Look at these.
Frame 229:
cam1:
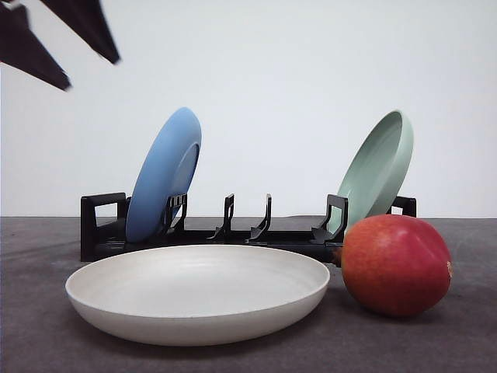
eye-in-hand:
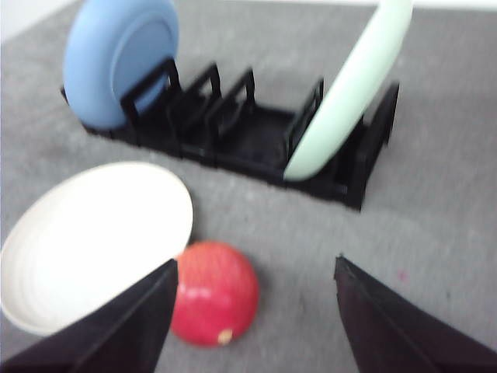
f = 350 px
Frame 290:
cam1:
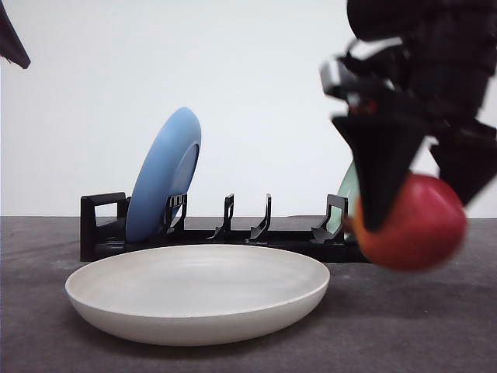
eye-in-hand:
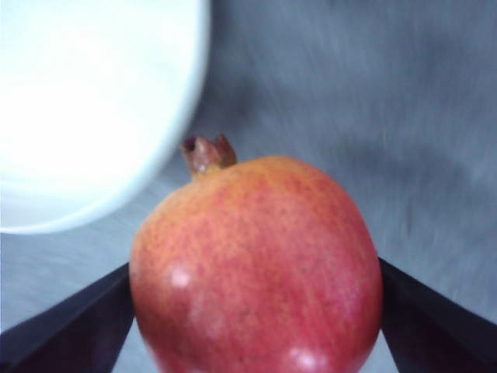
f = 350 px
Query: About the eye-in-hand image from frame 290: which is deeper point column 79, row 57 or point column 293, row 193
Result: Point column 79, row 57
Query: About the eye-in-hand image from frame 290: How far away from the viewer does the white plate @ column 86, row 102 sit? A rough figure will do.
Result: About 178 mm
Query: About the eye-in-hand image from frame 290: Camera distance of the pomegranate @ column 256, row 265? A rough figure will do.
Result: About 79 mm
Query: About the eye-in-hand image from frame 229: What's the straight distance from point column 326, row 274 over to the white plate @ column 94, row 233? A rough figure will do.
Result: About 255 mm
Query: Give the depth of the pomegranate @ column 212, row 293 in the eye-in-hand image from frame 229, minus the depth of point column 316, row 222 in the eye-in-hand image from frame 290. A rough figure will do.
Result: 165 mm
